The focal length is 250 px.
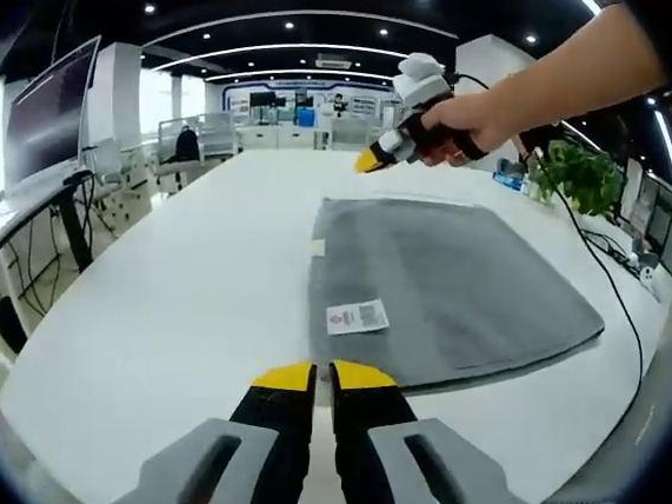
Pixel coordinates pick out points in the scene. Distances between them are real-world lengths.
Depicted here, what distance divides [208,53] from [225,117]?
3.50m

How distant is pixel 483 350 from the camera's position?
0.574 feet

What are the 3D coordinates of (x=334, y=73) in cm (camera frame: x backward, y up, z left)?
(-494.2, 431.2, 1.8)

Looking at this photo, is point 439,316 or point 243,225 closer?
point 439,316

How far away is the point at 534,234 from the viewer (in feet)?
1.39

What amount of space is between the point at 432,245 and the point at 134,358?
36.4cm

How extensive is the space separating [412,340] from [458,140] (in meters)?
0.25

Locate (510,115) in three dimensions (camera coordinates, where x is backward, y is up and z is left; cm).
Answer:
(-18.1, 13.8, -17.9)

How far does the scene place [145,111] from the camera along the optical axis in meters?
3.40

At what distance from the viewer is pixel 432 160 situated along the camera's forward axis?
1.020 feet

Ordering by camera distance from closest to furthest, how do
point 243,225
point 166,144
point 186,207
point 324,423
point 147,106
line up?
point 324,423 → point 243,225 → point 186,207 → point 166,144 → point 147,106

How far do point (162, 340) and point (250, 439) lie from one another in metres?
0.16

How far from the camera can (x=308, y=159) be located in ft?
2.72

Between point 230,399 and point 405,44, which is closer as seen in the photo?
point 230,399

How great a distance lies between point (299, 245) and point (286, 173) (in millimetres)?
393

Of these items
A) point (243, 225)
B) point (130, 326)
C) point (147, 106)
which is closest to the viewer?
point (130, 326)

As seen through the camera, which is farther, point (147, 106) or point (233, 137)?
point (147, 106)

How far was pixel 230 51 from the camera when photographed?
12.108ft

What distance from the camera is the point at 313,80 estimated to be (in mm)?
5020

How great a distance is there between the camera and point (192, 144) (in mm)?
2058

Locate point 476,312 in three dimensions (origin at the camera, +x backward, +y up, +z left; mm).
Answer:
(-216, -61, -140)

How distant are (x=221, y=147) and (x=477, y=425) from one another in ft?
9.57

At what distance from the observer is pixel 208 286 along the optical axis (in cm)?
22.3
